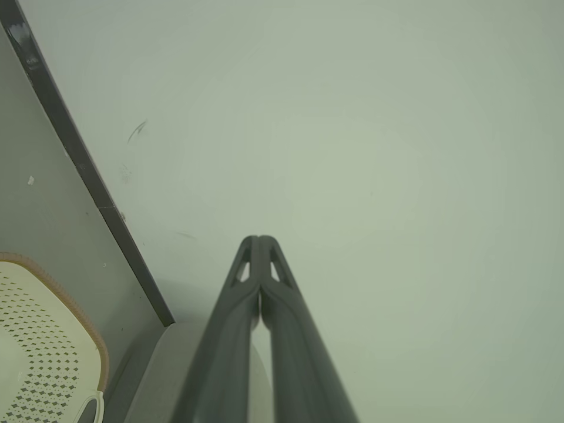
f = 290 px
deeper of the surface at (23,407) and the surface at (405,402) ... the surface at (405,402)
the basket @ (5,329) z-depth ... 376 mm
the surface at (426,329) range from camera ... 768 mm
